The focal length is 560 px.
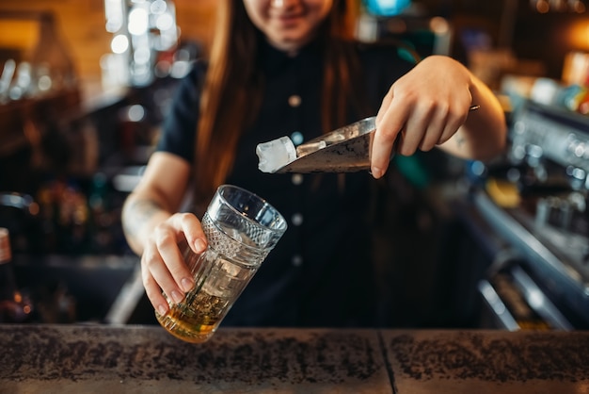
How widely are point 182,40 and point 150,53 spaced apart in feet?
4.47

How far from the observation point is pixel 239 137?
1.42 metres

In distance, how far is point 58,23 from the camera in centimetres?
729

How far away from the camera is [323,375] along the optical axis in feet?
2.67

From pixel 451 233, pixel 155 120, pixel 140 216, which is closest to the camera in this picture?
pixel 140 216

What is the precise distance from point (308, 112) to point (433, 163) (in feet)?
9.29

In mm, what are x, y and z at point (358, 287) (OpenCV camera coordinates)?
(182, 254, 1572)

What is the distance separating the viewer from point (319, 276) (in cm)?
149

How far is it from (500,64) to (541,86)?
1.39m

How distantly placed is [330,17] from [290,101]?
0.77 feet

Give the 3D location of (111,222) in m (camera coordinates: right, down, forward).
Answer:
(-0.77, 0.11, 2.36)

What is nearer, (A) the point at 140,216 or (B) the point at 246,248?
(B) the point at 246,248

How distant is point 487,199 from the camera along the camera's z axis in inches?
93.6

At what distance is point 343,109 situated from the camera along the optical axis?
1.42 m

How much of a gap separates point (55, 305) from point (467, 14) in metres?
4.19

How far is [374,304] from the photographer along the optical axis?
5.37 ft

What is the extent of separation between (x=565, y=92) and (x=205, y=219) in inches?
70.0

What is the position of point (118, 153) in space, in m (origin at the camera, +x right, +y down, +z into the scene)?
(-1.19, -0.30, 3.76)

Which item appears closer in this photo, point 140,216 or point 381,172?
point 381,172

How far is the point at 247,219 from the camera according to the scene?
0.77 metres

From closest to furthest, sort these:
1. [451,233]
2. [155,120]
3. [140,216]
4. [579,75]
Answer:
[140,216] → [579,75] → [451,233] → [155,120]

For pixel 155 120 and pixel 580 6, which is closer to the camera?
pixel 580 6

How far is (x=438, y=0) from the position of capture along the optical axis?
191 inches
